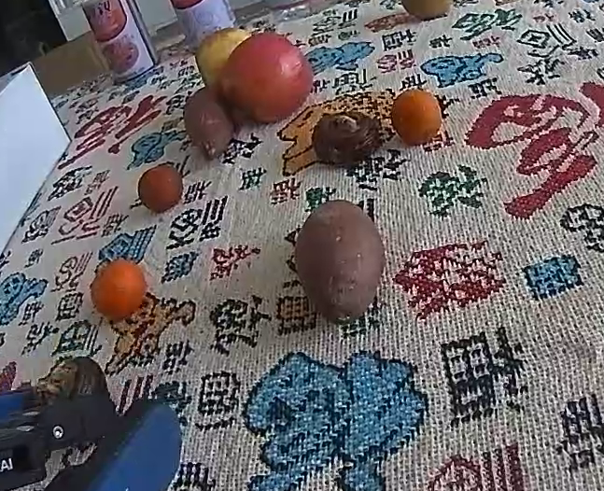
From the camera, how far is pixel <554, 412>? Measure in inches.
7.0

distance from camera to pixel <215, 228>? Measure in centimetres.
34.5

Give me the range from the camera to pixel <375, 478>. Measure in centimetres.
18.8

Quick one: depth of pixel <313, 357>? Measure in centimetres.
24.0

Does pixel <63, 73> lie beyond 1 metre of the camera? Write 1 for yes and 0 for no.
1

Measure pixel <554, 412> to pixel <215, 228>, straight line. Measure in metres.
0.227

